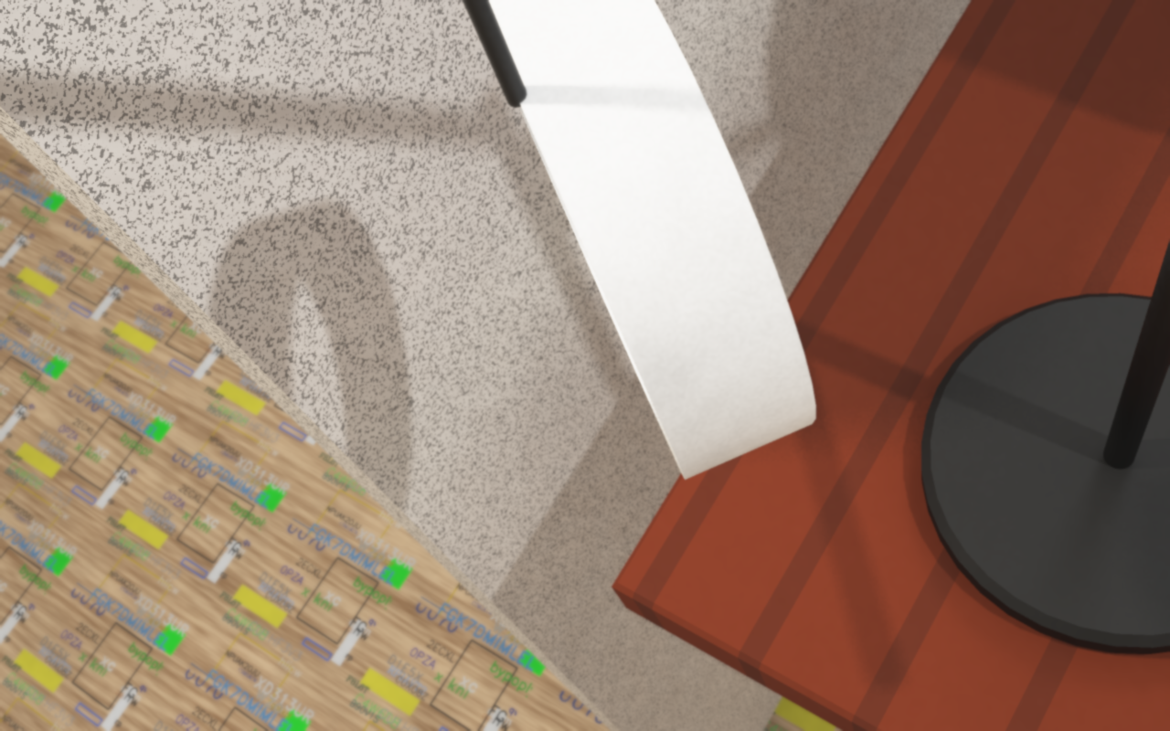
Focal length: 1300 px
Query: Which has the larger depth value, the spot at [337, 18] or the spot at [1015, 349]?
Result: spot at [1015, 349]
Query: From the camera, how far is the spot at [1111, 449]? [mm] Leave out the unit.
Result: 405
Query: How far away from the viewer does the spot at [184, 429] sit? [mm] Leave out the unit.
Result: 1623
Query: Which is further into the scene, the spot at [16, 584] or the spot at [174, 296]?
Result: spot at [16, 584]
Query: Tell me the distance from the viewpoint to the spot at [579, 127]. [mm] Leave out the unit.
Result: 186
